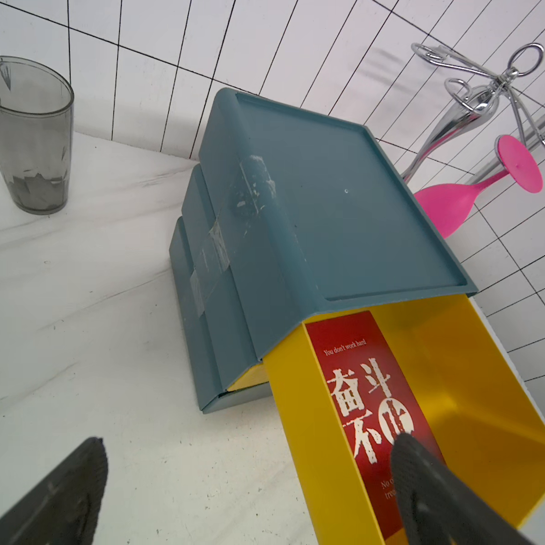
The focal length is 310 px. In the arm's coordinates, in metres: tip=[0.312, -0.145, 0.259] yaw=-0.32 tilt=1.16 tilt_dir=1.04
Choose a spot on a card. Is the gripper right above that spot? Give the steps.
Card: pixel (372, 411)
Where the gripper would land: (128, 493)
Error right in the picture ≈ 0.151 m
Error up in the picture ≈ 0.045 m
Picture right, in the arm's axes = (cos(yaw), sin(yaw)) = (cos(-0.32), sin(-0.32)) = (0.949, -0.315)
Picture up, in the arm's axes = (-sin(yaw), cos(yaw)) = (0.315, 0.949)
Move = error right × picture right + error up × picture up = 0.151 × (0.949, -0.315) + 0.045 × (0.315, 0.949) = (0.157, -0.005) m
Target = tip + move = (0.312, -0.145) + (0.157, -0.005) = (0.469, -0.150) m
Length of the move = √(0.157² + (-0.005)²) = 0.157 m
Lined up (within 0.02 m)? 0.157 ≥ 0.02, so no
